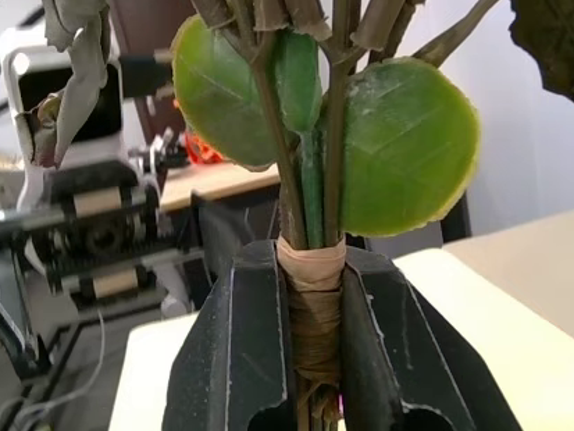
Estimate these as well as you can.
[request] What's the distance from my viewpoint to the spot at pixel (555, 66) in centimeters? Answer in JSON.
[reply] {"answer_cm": 9.1}
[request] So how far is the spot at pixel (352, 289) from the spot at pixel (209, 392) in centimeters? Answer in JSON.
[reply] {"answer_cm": 2.8}
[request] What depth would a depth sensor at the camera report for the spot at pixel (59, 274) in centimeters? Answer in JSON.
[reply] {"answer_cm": 21.9}
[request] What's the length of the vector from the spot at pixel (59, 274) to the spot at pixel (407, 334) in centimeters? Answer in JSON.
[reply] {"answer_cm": 18.4}
